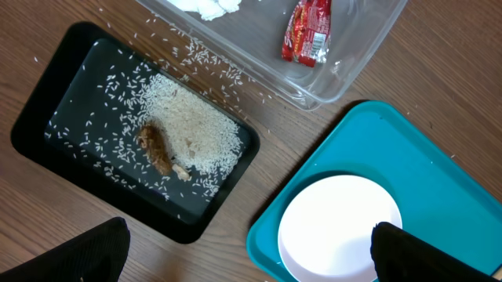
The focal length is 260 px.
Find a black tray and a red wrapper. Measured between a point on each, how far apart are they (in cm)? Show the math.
Black tray: pixel (67, 97), depth: about 34.0 cm
Red wrapper: pixel (307, 31), depth: about 32.1 cm
Gap in the image plane: about 33.0 cm
Depth gap = 34.0 - 32.1 = 1.9 cm
Distance = sqrt(gap in the image plane^2 + depth gap^2) = sqrt(33.0^2 + 1.9^2) = 33.1 cm
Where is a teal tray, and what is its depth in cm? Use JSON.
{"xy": [375, 148], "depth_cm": 37.8}
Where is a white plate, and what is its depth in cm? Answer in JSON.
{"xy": [333, 214], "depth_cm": 38.7}
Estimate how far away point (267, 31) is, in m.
0.344
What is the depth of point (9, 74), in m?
0.331
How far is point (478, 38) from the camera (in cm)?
36.5
